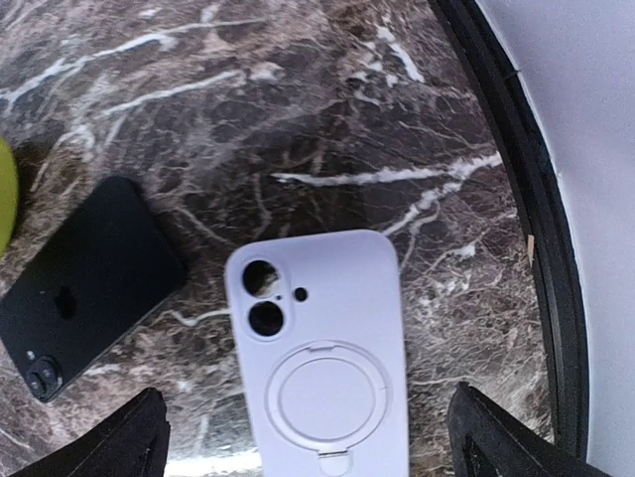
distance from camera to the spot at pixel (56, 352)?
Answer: 153 mm
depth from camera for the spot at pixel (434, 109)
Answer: 157 mm
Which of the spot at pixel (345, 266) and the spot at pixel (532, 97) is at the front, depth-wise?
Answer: The spot at pixel (345, 266)
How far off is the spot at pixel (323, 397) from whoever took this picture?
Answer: 145 mm
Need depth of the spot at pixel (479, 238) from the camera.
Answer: 156 mm
